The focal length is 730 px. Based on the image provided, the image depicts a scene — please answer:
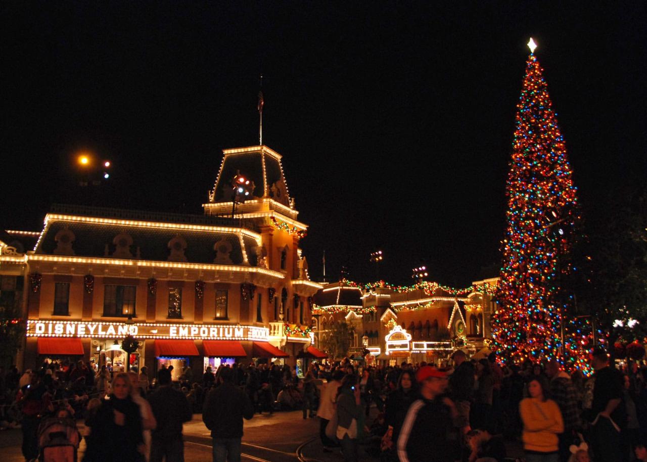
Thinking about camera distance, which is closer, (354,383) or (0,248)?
(354,383)

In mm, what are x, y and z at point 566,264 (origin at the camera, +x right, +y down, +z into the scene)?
(9299, 1287, 27766)

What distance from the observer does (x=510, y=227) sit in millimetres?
29828

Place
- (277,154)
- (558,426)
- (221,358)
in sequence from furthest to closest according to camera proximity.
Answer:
(277,154) → (221,358) → (558,426)

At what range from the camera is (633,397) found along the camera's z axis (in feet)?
44.0

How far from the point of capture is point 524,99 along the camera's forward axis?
97.6 feet

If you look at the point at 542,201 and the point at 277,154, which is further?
the point at 277,154

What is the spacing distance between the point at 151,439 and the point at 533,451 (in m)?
5.12

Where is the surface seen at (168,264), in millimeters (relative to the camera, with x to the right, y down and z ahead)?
(-8512, 1847, 39844)

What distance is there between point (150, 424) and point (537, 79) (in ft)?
83.2

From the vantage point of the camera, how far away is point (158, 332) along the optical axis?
39.3 meters

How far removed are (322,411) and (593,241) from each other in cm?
1631

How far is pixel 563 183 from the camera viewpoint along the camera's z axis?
28.7 m

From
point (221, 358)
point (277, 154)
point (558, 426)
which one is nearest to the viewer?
point (558, 426)

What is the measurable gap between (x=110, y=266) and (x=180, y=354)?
5.99 m

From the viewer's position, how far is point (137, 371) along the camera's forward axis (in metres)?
36.7

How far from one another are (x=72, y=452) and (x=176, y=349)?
31.0m

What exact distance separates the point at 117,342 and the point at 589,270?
24586 mm

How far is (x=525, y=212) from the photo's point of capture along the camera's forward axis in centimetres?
2922

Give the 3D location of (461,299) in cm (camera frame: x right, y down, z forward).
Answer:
(1503, 747, 7912)

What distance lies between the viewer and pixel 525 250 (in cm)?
2916

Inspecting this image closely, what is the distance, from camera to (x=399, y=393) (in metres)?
11.5

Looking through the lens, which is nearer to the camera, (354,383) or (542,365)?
(354,383)
